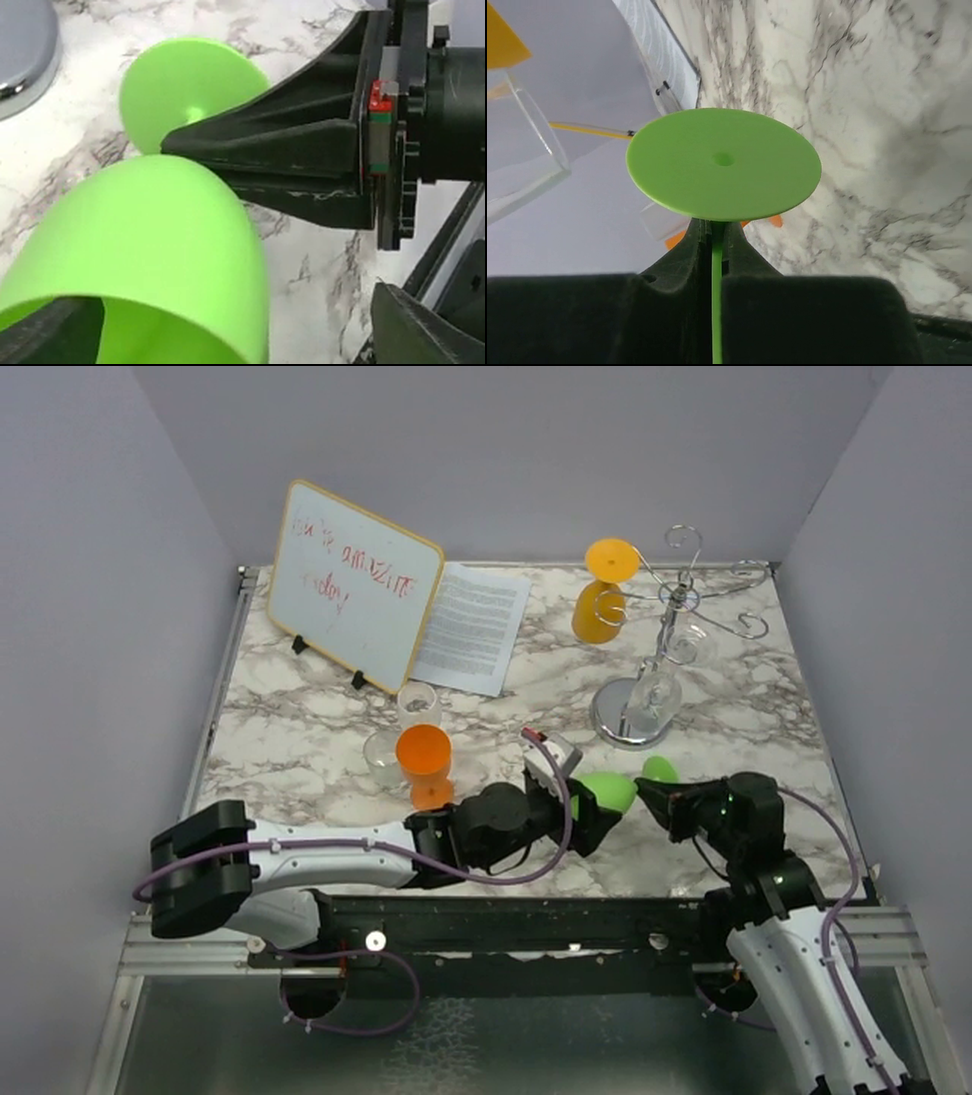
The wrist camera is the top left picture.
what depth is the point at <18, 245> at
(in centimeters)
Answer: 33.3
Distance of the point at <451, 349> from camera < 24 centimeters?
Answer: Yes
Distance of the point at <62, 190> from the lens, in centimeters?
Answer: 36.1
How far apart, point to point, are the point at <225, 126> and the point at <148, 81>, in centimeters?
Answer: 5.2
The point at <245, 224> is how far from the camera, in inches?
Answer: 7.6
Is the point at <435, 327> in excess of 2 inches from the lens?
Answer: Yes
